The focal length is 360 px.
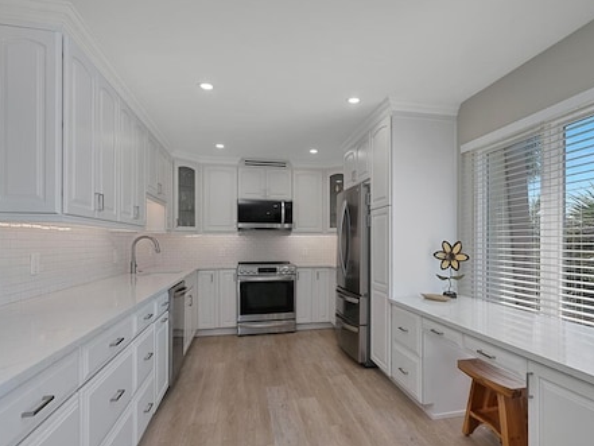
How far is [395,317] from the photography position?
2.92 m

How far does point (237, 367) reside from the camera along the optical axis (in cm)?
370

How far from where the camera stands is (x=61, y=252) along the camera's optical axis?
2714 mm

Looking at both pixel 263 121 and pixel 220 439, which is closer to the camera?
pixel 220 439

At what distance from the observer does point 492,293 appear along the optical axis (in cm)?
267

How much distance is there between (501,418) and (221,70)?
2792mm

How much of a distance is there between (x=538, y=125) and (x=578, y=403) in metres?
1.76

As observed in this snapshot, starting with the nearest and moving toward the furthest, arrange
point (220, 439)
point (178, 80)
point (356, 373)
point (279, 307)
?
point (220, 439), point (178, 80), point (356, 373), point (279, 307)

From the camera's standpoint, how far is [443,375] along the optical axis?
2465 mm

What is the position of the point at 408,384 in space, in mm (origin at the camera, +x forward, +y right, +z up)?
(2619, 863, -1240)

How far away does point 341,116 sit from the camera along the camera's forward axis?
11.4 ft

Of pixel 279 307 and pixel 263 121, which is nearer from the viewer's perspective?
pixel 263 121

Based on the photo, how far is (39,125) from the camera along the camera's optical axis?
1.96 meters

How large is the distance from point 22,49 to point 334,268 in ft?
13.6

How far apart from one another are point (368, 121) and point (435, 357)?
7.32 feet

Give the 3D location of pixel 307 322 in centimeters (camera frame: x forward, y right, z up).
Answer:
(520, 18, -147)

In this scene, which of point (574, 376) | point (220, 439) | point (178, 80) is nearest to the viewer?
point (574, 376)

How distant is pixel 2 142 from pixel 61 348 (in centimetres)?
123

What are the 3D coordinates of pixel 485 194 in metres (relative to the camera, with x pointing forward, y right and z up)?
(2.82, 1.54, 0.23)

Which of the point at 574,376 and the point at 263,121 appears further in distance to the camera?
the point at 263,121

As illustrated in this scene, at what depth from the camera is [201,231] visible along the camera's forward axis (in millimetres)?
5125

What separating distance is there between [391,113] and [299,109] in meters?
0.82

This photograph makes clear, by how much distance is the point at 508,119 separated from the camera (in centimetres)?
252
